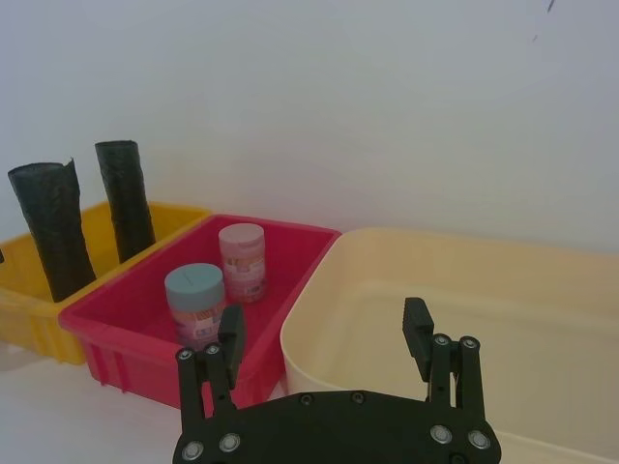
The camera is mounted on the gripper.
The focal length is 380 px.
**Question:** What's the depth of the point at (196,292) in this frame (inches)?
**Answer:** 12 inches

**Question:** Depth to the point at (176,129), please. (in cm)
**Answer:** 54 centimetres

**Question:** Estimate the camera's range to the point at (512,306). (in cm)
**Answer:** 41 centimetres

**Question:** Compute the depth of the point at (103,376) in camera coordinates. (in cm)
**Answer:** 32 centimetres

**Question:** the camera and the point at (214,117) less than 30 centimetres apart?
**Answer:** No

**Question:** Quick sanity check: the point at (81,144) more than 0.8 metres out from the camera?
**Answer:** No

